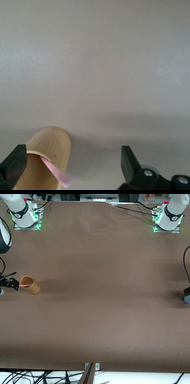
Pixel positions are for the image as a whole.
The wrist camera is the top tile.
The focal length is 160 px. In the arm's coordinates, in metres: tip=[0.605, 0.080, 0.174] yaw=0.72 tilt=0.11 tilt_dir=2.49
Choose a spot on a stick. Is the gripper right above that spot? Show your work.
Stick: at (56, 173)
Where the gripper would land: (81, 118)
Gap right in the picture ~ -0.029 m
Gap up in the picture ~ -0.047 m
Picture right, in the arm's axes = (cos(yaw), sin(yaw)) = (cos(0.72), sin(0.72)) = (0.752, 0.659)
Picture up, in the arm's axes = (-sin(yaw), cos(yaw)) = (-0.659, 0.752)
Move = gap right * picture right + gap up * picture up = -0.029 * (0.752, 0.659) + (-0.047) * (-0.659, 0.752) = (0.009, -0.054) m
Goal = tip + move = (0.605, 0.080) + (0.009, -0.054) = (0.614, 0.026) m
Distance to move = sqrt(0.009**2 + (-0.054)**2) = 0.055 m
Lined up (within 0.02 m)? 0.055 >= 0.02, so no
